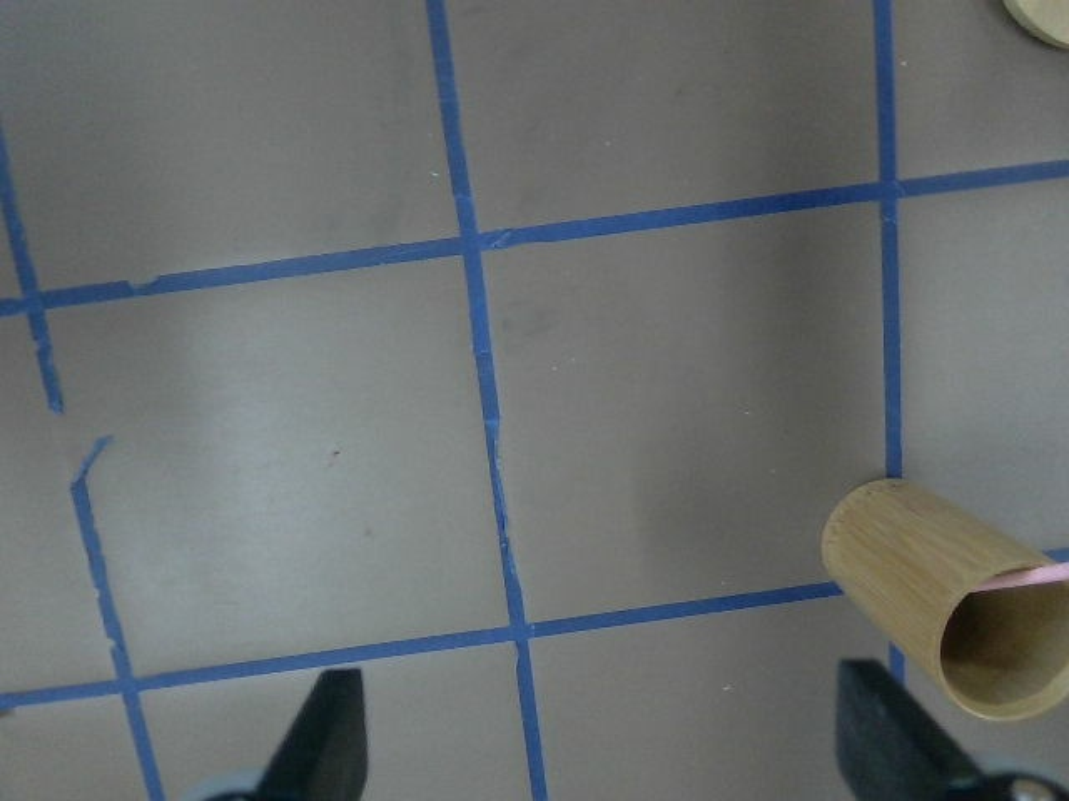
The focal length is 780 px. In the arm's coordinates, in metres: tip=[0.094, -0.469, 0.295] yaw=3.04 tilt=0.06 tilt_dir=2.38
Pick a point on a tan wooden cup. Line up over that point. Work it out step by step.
Tan wooden cup: at (907, 554)
Spot straight below the gripper: (536, 425)
Offset right in the picture ≈ 0.185 m
Offset up in the picture ≈ -0.060 m
Picture right, in the arm's axes = (cos(yaw), sin(yaw)) = (cos(3.04), sin(3.04)) = (-0.995, 0.101)
Picture up, in the arm's axes = (-sin(yaw), cos(yaw)) = (-0.101, -0.995)
Move = offset right × picture right + offset up × picture up = 0.185 × (-0.995, 0.101) + (-0.060) × (-0.101, -0.995) = (-0.178, 0.078) m
Target = tip + move = (0.094, -0.469) + (-0.178, 0.078) = (-0.084, -0.391) m
Length of the move = √((-0.178)² + 0.078²) = 0.194 m
Already lined up (within 0.02 m)? 0.194 ≥ 0.02, so no
